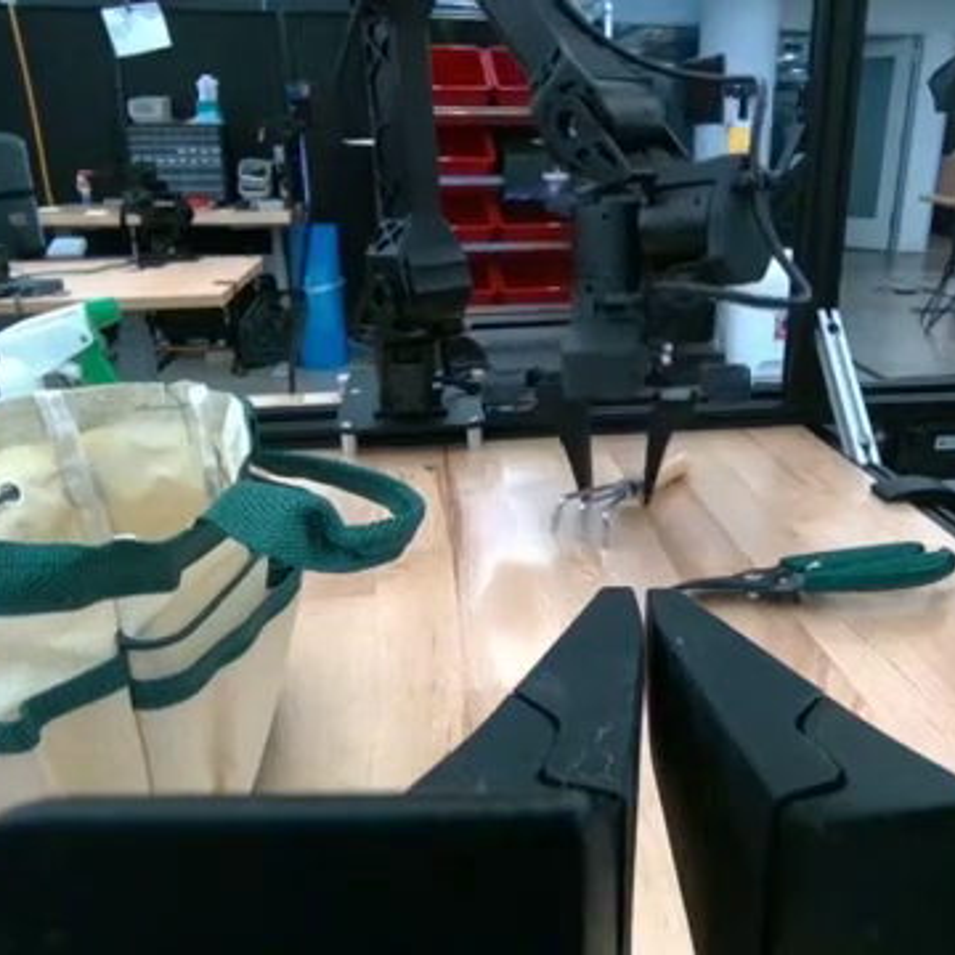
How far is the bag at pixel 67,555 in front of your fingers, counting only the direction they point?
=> About 103 mm.
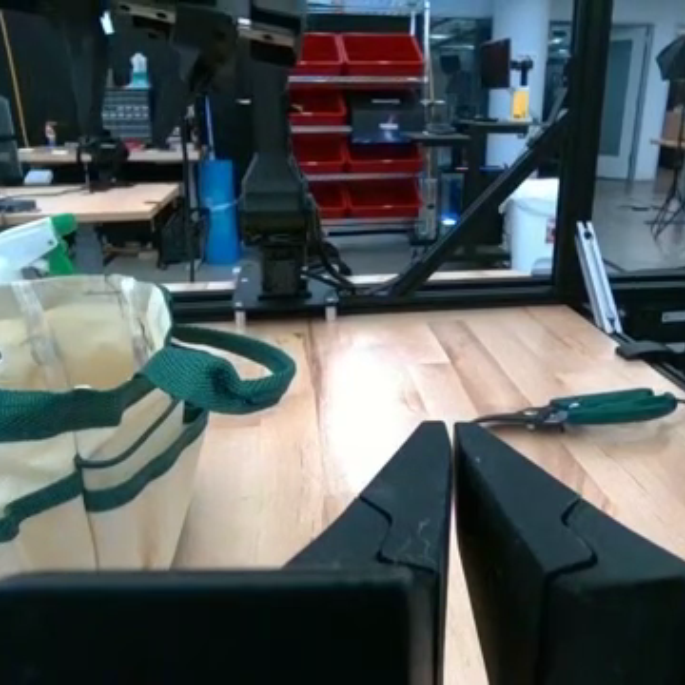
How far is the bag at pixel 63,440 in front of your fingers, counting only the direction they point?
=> About 105 mm.
